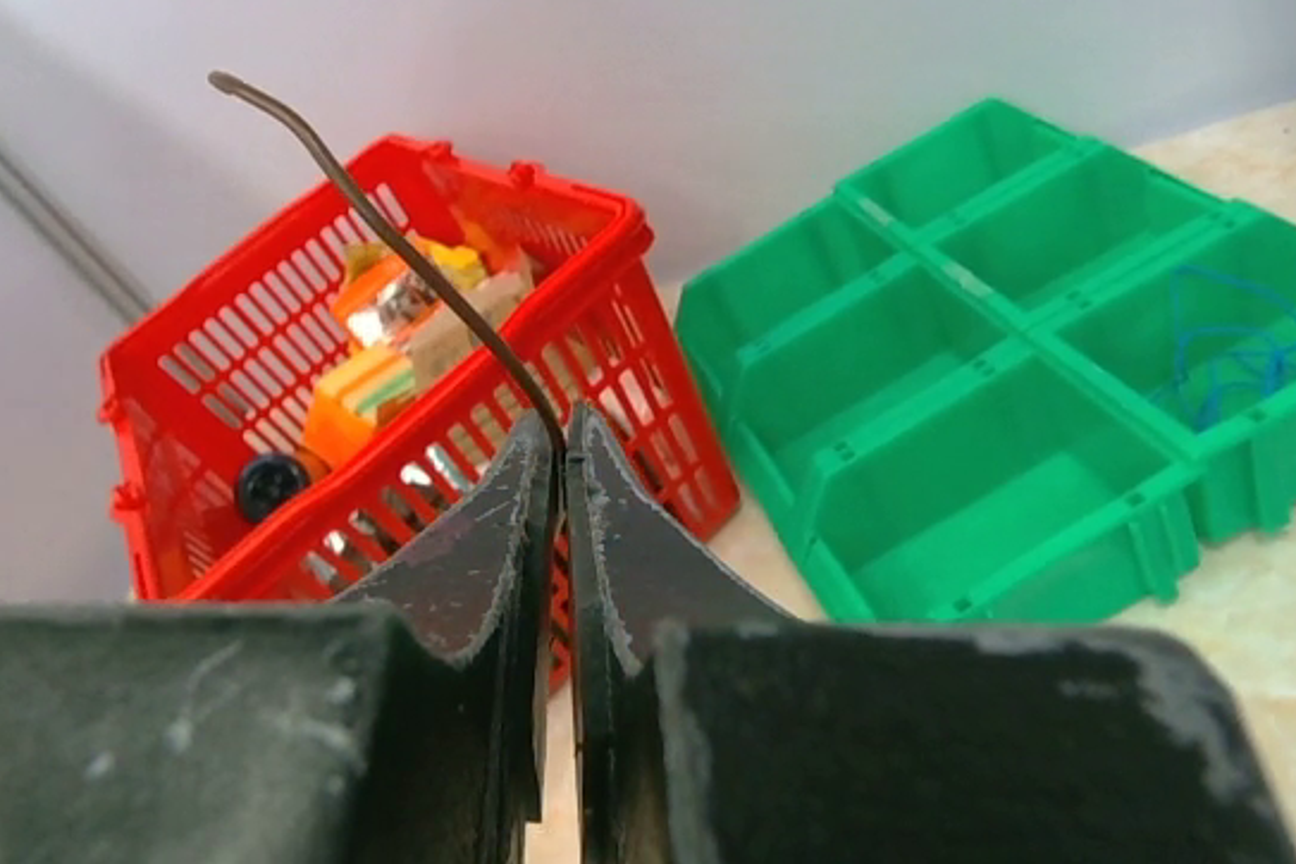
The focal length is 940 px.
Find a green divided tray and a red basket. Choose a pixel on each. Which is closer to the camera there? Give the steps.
Green divided tray: at (965, 426), depth ≈ 51.1 cm
Red basket: at (208, 378), depth ≈ 82.1 cm
Comparison: 51.1 < 82.1
Answer: green divided tray
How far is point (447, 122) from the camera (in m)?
0.855
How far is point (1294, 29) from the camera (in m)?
0.649
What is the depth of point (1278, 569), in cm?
43.3
